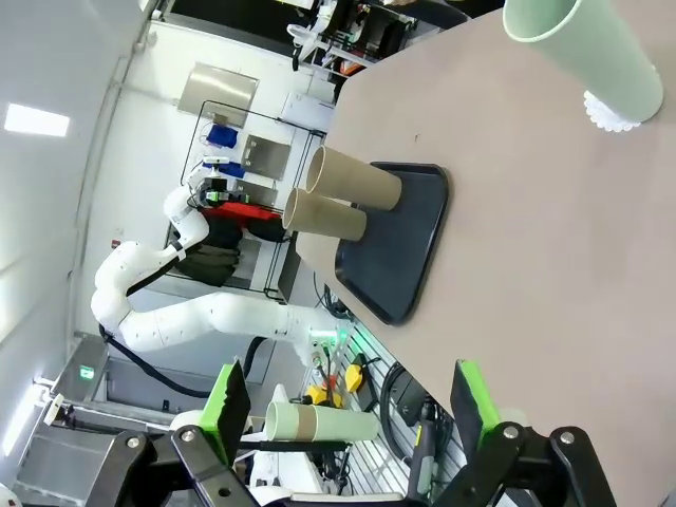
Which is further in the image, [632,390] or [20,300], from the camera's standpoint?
[20,300]

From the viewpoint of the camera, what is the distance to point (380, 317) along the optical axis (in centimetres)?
62.1

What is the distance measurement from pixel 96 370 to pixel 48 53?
3387mm

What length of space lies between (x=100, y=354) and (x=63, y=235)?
163.9 centimetres

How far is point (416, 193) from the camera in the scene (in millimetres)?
624

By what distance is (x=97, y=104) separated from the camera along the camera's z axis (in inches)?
120.96

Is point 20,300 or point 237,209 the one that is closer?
point 20,300

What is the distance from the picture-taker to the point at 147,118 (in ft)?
12.117

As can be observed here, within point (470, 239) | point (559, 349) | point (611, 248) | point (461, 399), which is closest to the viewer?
point (461, 399)

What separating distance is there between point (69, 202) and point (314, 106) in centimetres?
283.2

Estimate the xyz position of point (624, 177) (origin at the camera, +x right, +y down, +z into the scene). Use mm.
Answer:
(267, -83, 282)

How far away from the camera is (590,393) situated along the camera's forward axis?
0.277 m

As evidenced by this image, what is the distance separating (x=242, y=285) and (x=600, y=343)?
4386 mm

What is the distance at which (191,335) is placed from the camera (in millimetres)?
969

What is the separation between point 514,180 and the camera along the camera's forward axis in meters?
0.423

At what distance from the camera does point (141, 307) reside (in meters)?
3.834

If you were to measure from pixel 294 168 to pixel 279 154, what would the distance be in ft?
0.783

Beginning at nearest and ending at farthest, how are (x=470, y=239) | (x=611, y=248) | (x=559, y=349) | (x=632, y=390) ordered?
1. (x=632, y=390)
2. (x=611, y=248)
3. (x=559, y=349)
4. (x=470, y=239)

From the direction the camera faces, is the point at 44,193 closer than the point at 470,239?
No

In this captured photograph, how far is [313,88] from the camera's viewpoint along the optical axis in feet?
13.663

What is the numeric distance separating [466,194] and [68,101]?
3.403m

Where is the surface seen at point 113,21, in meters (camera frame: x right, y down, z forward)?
(-2.119, -2.279, 2.576)

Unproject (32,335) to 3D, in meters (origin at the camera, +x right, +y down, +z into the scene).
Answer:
(-2.875, 0.646, 2.684)
